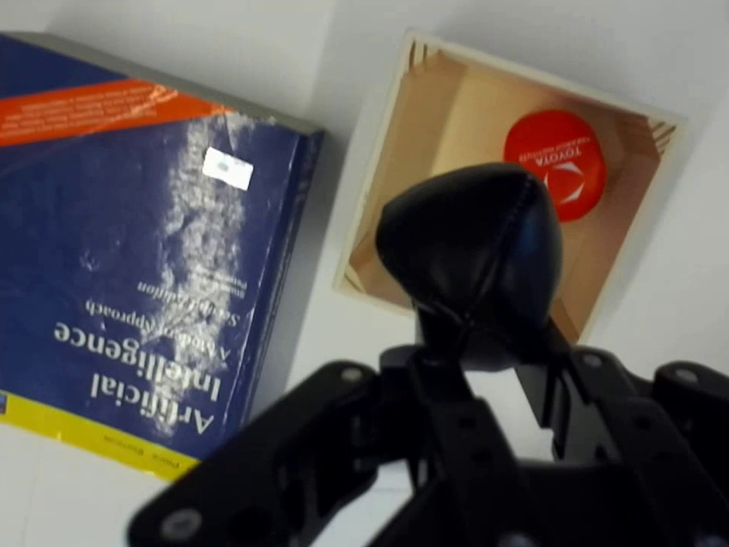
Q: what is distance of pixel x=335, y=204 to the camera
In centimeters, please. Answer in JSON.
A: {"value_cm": 34}
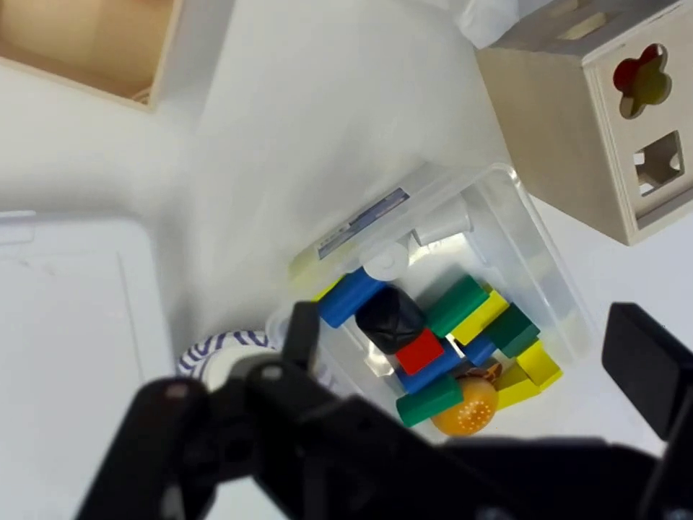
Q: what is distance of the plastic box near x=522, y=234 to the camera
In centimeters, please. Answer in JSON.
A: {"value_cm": 40}
